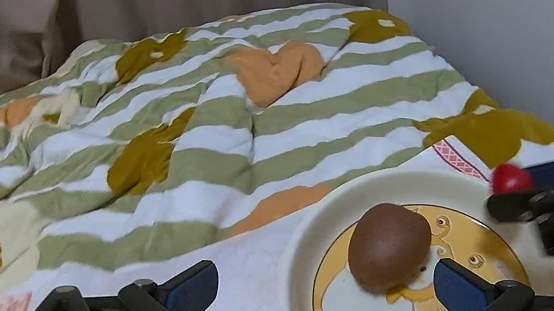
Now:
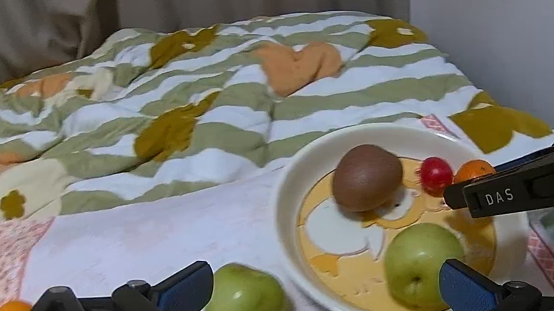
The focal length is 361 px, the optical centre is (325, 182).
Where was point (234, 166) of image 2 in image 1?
[220, 198]
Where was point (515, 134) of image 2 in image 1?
[522, 142]
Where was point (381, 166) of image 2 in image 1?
[406, 233]
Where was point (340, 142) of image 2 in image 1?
[352, 196]
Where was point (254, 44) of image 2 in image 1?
[227, 49]
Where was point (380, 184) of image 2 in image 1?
[408, 254]
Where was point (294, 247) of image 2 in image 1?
out of view
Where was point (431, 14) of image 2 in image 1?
[411, 1]
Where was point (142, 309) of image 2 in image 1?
on the gripper
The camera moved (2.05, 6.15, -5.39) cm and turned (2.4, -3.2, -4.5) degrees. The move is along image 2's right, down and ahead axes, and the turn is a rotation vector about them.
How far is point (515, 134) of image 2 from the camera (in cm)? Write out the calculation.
In image 1: (522, 142)
Lens distortion: too large to triangulate
Depth by eye: about 50.8 cm
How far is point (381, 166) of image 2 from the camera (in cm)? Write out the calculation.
In image 1: (406, 233)
Lens distortion: small
Corrected for the turn = (406, 233) rotated by (-2.4, 3.2, 4.5) degrees = (423, 256)
Disparity in y = 256 - 166 = 90 px
Pixels from centre = 256 - 182 = 74 px
Depth = (focal length * move down - pixels from centre * move ahead) / disparity = (361 * 6.15 - 74 * (-5.39)) / 90 = (2220.15 - (-398.86)) / 90 = 2619.01 / 90 = 29.1 cm
